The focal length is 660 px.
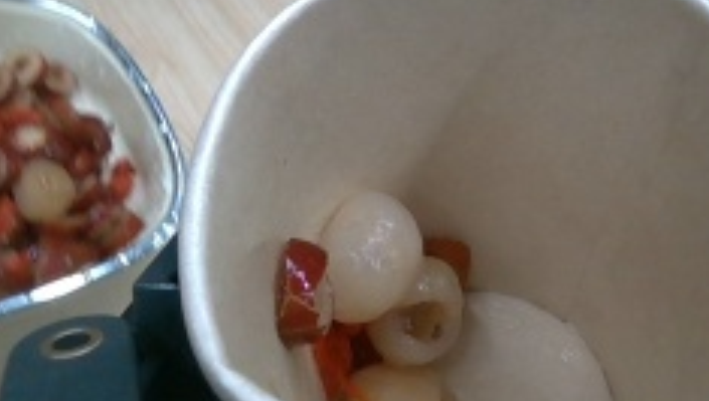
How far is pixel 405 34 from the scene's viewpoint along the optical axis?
0.101 m

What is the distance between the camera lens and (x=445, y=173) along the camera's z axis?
5.48 inches

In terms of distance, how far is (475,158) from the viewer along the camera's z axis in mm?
133

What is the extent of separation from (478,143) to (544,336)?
4.6 centimetres

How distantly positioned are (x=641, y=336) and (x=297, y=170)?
6.7cm

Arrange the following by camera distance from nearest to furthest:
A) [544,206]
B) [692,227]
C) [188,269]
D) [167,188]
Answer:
[188,269], [692,227], [544,206], [167,188]

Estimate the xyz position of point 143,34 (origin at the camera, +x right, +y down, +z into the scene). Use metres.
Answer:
(-0.147, -0.117, 0.473)

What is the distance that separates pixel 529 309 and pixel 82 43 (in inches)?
8.17

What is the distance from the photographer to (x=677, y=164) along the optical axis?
0.302 ft

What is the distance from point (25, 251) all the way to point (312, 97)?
14.8 cm

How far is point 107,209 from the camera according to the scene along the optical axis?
224 millimetres

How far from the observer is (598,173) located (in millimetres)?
114

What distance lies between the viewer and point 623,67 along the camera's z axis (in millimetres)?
95

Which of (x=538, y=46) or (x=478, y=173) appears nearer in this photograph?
(x=538, y=46)

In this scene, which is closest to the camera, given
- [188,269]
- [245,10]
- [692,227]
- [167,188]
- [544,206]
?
[188,269]

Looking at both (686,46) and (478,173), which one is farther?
(478,173)

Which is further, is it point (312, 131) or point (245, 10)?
point (245, 10)

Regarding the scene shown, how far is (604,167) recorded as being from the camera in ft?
0.369

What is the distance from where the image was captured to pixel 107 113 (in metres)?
0.270

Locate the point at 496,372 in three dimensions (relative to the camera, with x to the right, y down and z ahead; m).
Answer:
(0.030, 0.035, 0.135)

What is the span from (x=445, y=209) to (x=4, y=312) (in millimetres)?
121

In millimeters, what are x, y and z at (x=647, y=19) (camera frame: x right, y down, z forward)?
(42, -26, 88)

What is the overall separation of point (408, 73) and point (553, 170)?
0.036m
